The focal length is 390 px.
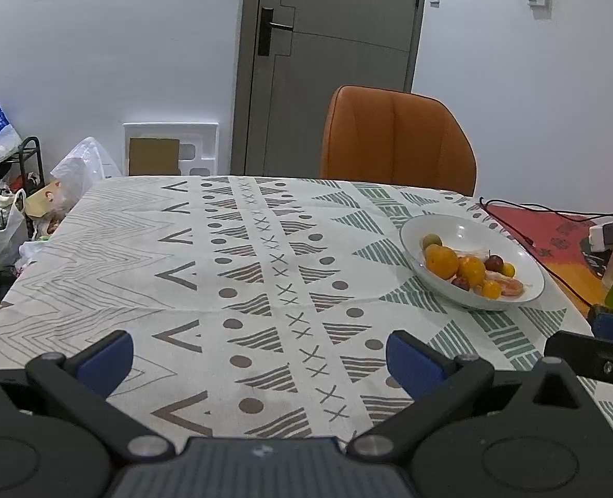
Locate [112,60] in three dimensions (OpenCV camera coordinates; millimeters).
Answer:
(-879, -884, 1467)

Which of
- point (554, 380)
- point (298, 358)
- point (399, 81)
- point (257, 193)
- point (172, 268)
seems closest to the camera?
point (554, 380)

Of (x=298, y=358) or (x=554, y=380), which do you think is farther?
(x=298, y=358)

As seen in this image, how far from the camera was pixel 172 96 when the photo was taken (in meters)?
1.632

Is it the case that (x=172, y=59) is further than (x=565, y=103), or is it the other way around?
(x=172, y=59)

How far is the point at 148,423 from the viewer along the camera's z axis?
0.238 metres

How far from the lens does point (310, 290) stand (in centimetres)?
41.5

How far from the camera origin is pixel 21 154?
1396mm

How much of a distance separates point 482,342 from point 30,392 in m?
0.404

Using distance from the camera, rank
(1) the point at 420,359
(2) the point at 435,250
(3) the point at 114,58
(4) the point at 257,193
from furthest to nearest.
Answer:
(3) the point at 114,58 > (4) the point at 257,193 > (2) the point at 435,250 > (1) the point at 420,359

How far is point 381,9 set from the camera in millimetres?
1622

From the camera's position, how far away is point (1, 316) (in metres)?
0.281

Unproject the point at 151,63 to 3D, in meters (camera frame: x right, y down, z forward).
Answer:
(-0.697, -0.860, 1.527)

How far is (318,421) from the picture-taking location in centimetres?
27.0

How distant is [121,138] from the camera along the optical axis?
166.7cm

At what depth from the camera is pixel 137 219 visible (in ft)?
1.609

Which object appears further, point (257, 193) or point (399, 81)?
point (399, 81)

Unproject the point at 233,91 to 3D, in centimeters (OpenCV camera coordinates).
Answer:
(-33.2, -74.5, 169.3)

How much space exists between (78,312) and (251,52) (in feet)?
5.331

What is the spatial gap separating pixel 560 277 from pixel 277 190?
50.5cm

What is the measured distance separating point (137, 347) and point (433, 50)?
1.859 m

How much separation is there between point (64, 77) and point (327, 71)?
1.286 metres

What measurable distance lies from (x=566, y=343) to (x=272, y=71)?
1.780 m
